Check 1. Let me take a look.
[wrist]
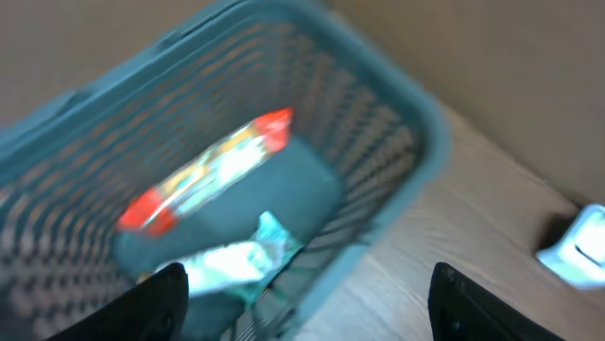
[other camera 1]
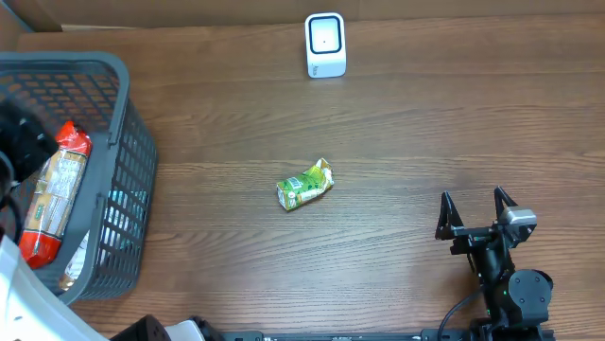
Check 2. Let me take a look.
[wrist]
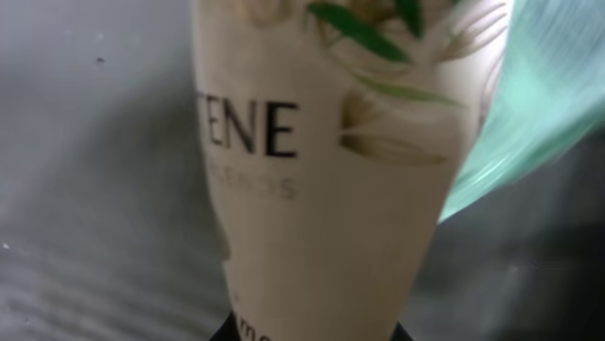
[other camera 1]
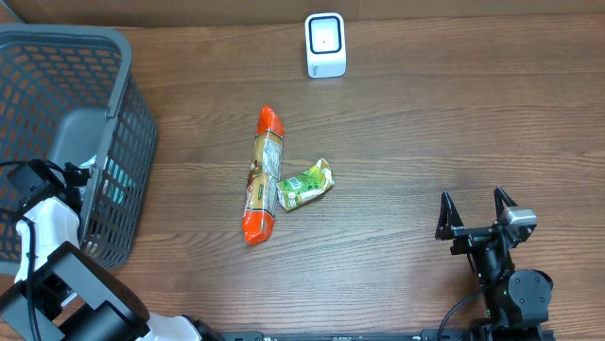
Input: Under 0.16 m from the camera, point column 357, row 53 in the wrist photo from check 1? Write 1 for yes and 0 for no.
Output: 0
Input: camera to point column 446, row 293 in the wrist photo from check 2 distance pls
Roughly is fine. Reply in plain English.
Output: The range from the camera to point column 446, row 293 in the wrist photo from check 2 is 0.10 m.
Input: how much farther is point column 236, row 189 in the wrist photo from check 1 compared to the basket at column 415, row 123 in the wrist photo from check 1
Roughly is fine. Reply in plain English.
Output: The distance from the camera to point column 236, row 189 in the wrist photo from check 1 exceeds that to the basket at column 415, row 123 in the wrist photo from check 1 by 0.19 m.
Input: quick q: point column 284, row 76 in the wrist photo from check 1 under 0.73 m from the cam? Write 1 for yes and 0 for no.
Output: 1
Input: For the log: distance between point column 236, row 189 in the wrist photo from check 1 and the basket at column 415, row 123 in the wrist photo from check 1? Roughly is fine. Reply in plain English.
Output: The basket at column 415, row 123 in the wrist photo from check 1 lies at a distance from point column 236, row 189 in the wrist photo from check 1 of about 0.32 m.
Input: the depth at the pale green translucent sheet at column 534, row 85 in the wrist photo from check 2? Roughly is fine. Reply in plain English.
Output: Along the camera's viewing axis, the pale green translucent sheet at column 534, row 85 in the wrist photo from check 2 is 0.08 m out.
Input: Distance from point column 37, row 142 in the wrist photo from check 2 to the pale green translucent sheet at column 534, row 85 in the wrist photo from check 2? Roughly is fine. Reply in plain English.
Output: The Euclidean distance from the pale green translucent sheet at column 534, row 85 in the wrist photo from check 2 to point column 37, row 142 in the wrist photo from check 2 measures 0.18 m.
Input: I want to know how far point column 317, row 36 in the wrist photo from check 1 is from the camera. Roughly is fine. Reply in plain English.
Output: The depth of point column 317, row 36 in the wrist photo from check 1 is 0.37 m.
